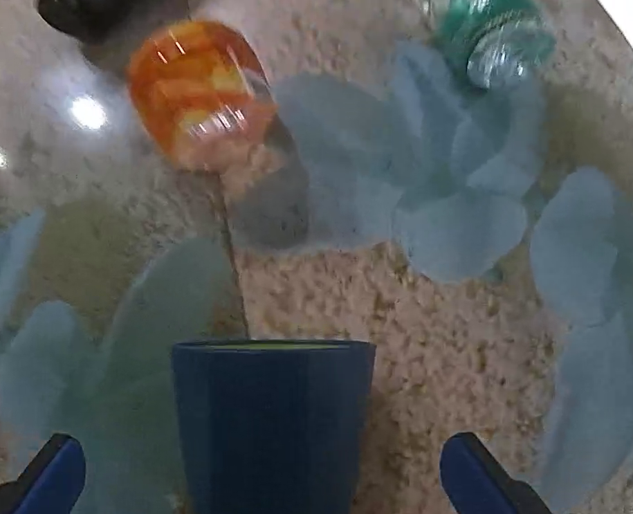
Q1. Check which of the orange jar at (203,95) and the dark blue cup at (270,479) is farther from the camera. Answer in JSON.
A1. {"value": "orange jar"}

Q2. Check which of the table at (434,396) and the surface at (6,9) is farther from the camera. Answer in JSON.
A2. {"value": "surface at (6,9)"}

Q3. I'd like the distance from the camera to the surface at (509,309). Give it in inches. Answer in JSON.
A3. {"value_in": 7.6}

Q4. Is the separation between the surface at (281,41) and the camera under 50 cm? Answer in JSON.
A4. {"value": true}

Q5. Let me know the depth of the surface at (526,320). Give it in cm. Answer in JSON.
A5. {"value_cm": 19.0}

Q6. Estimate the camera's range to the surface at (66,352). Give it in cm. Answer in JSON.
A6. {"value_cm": 20.0}

